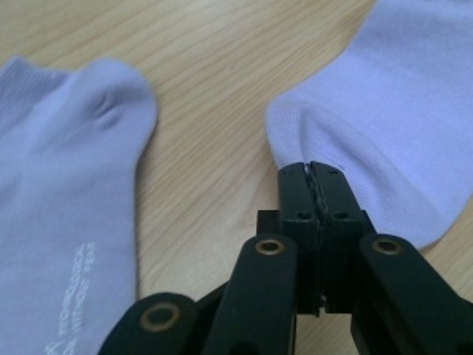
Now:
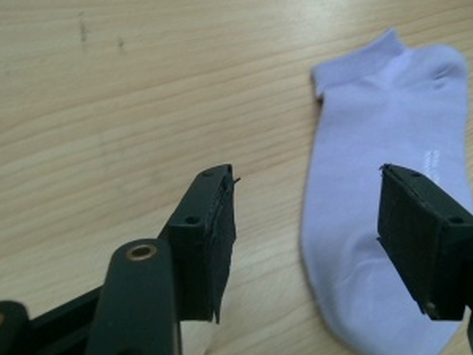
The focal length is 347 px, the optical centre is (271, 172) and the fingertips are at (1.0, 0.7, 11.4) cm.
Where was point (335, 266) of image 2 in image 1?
out of view
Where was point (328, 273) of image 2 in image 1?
out of view
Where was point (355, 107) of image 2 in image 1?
out of view
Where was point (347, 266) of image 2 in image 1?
out of view
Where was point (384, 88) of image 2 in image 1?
[17, 158]
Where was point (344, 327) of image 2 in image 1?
out of view
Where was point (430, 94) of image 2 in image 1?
[96, 142]
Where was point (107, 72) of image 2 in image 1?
out of view
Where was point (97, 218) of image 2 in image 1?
out of view
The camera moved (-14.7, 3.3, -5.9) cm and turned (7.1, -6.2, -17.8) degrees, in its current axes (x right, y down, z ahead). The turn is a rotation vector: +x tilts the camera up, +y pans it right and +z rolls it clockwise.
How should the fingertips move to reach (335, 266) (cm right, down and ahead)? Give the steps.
Match in image 1: out of view, so can't triangulate
Depth: about 14.5 cm
Right of the camera = (x - centre x) * depth / focal length = (335 - 271) * 14.5 / 347 = 2.7 cm
Down from the camera = (y - centre y) * depth / focal length = (266 - 172) * 14.5 / 347 = 3.9 cm
From the fingertips = (right, down, depth) - fingertips = (2.7, 3.9, 14.5) - (1.0, 0.7, 11.4) = (1.7, 3.2, 3.1) cm
Between the fingers? no
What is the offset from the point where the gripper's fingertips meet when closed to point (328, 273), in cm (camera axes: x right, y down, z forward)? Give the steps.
Match in image 1: out of view, so can't triangulate
Depth: about 14.5 cm
Right of the camera = (x - centre x) * depth / focal length = (328 - 271) * 14.5 / 347 = 2.4 cm
Down from the camera = (y - centre y) * depth / focal length = (273 - 172) * 14.5 / 347 = 4.2 cm
From the fingertips = (right, down, depth) - fingertips = (2.4, 4.2, 14.5) - (1.0, 0.7, 11.4) = (1.4, 3.5, 3.1) cm
Between the fingers? no
